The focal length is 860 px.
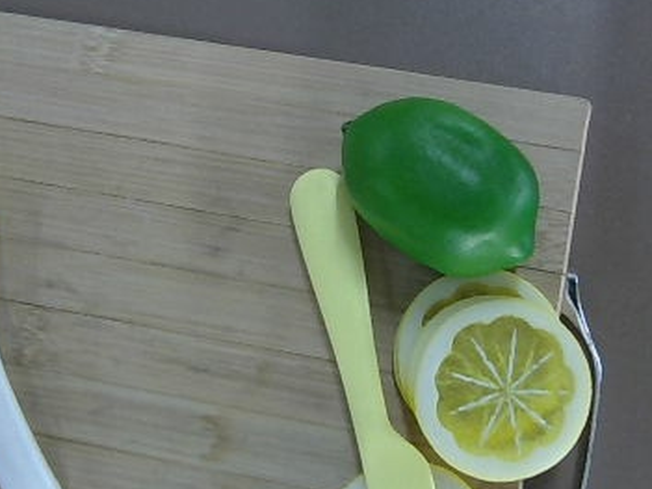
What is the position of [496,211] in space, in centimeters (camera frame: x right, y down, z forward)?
(5.3, -1.0, 26.1)

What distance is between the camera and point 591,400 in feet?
0.997

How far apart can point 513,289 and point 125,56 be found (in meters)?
0.170

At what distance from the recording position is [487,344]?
282mm

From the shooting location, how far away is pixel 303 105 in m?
0.320

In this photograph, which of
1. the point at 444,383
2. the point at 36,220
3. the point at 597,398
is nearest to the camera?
the point at 444,383

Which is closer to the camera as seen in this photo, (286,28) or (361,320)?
(361,320)

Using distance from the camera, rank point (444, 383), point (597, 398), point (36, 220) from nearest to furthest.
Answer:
point (444, 383)
point (597, 398)
point (36, 220)

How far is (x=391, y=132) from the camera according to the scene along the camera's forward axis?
27.1 centimetres

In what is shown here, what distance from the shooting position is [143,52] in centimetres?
33.1

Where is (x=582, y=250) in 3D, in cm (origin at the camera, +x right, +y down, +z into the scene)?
(9.5, 0.2, 31.3)

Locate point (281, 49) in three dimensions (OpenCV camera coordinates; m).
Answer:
(-0.017, -0.077, 0.339)

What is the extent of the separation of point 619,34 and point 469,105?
68 mm

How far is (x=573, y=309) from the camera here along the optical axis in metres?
0.304

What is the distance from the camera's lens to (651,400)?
0.303 meters

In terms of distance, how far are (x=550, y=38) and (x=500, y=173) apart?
0.299 ft

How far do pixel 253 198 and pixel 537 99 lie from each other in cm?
11.0

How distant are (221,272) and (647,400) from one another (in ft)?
0.525

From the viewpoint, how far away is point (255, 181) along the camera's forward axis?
318mm

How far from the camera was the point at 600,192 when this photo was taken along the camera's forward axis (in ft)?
1.033

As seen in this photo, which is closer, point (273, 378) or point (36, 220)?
point (273, 378)
